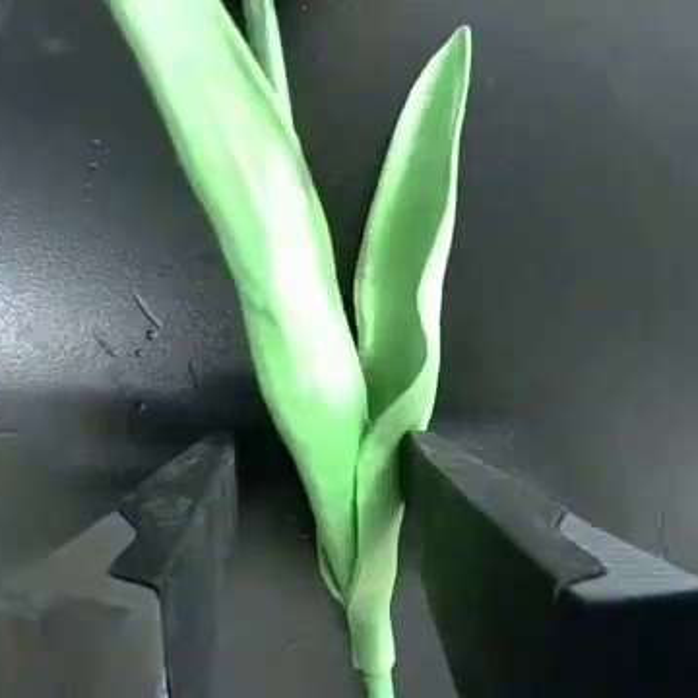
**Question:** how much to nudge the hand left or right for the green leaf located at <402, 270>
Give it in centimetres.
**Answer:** Right: 1 centimeter

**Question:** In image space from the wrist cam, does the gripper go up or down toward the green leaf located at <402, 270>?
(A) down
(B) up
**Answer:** B

